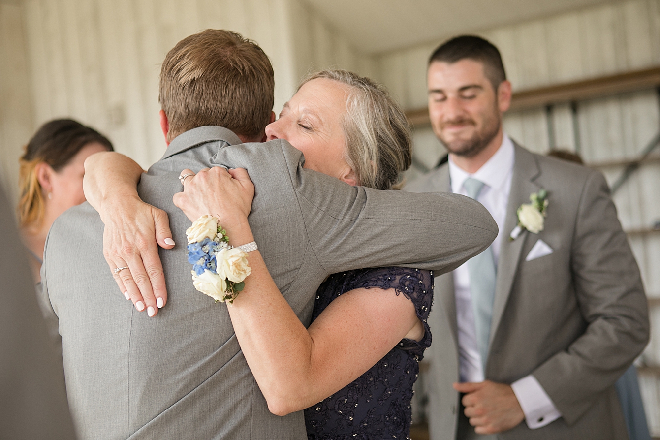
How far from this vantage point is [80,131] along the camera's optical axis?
2.39m

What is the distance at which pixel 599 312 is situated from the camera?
2.13 metres

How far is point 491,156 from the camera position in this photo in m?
2.45

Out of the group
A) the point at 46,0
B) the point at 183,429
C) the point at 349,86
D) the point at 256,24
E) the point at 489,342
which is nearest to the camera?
the point at 183,429

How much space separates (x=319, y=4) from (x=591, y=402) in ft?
13.7

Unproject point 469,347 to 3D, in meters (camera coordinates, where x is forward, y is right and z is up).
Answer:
(2.26, 0.54, -0.49)

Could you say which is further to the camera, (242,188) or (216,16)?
(216,16)

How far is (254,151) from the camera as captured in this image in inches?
44.2

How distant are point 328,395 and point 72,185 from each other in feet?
5.39

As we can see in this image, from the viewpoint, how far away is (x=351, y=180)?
1.45 metres

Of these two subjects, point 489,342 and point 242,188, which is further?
point 489,342

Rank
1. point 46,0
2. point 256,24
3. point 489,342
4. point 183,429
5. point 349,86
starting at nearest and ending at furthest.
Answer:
1. point 183,429
2. point 349,86
3. point 489,342
4. point 256,24
5. point 46,0

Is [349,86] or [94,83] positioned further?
[94,83]

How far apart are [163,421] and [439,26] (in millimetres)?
5206

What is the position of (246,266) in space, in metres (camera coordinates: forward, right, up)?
(1.00, -0.14, -0.08)

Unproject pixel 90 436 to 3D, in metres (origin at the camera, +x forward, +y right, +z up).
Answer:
(1.08, -0.44, -0.39)

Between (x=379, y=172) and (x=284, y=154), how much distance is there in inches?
16.3

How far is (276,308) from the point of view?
1.03m

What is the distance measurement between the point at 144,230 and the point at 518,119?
5.17 m

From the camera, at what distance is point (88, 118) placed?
583cm

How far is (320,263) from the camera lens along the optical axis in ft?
3.62

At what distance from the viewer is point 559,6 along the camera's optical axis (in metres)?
5.20

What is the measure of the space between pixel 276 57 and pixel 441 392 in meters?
3.42
